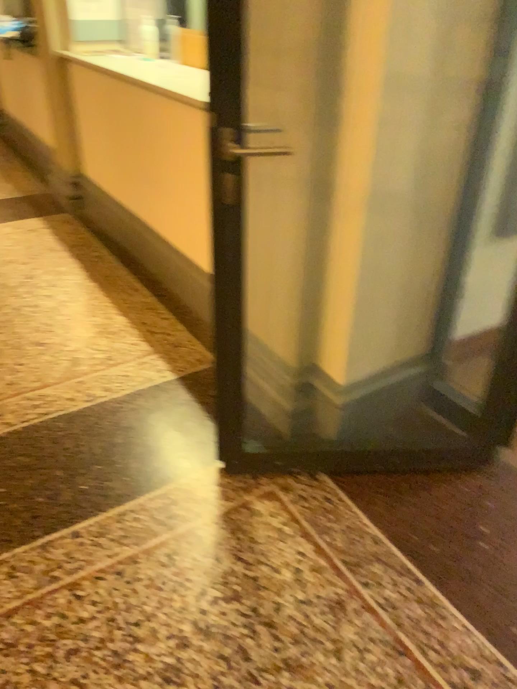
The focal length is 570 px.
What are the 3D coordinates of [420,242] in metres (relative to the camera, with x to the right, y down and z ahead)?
(0.52, -0.30, 1.82)

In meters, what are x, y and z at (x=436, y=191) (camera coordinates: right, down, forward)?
(0.55, -0.45, 1.75)

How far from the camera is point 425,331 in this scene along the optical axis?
6.76 ft

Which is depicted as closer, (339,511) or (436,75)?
(436,75)

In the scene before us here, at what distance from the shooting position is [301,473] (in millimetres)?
1852

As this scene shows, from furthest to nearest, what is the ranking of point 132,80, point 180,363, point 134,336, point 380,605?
point 132,80 > point 134,336 > point 180,363 > point 380,605

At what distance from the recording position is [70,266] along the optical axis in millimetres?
3225

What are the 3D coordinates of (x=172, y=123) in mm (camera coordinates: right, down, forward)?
(-389, -976, 2600)

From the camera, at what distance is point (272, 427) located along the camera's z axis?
6.38ft

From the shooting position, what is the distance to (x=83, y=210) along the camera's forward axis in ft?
12.9

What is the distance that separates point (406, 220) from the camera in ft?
5.70

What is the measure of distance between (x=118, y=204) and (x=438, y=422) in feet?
7.84

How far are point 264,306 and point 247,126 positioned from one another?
85cm

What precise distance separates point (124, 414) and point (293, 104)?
1222 millimetres

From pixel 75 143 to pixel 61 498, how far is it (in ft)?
9.16

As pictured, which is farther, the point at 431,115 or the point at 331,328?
the point at 331,328

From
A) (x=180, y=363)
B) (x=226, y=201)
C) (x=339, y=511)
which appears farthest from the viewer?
(x=180, y=363)

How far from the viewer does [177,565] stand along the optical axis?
1573mm

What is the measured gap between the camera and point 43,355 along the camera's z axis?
2438 millimetres

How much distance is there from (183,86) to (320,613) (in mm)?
2194

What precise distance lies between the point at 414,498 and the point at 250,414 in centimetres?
60

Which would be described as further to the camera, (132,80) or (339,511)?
(132,80)

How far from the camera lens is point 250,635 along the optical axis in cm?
140
